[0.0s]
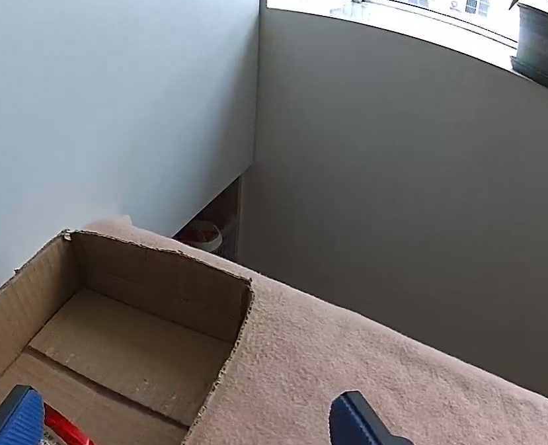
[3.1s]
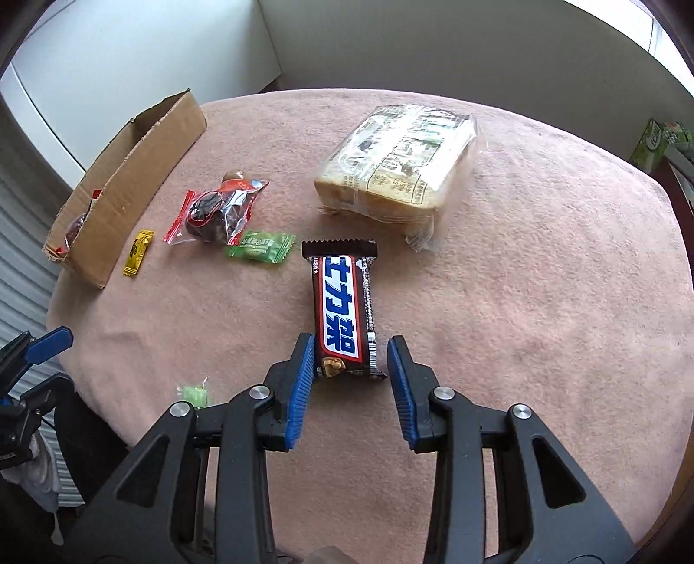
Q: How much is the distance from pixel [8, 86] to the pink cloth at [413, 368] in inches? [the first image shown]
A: 16
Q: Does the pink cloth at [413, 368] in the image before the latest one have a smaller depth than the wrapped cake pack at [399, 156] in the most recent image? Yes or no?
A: no
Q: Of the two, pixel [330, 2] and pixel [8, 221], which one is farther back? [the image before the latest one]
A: pixel [330, 2]
